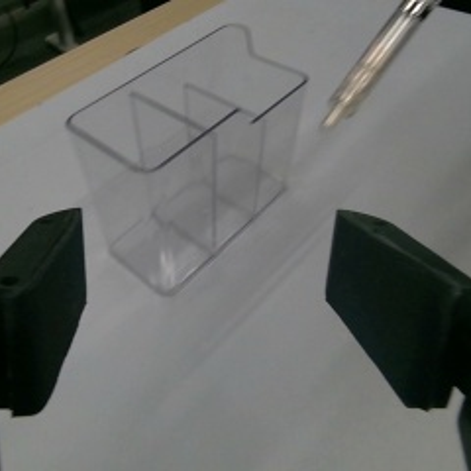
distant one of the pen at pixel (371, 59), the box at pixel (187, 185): the box
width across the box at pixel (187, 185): 5.5 inches
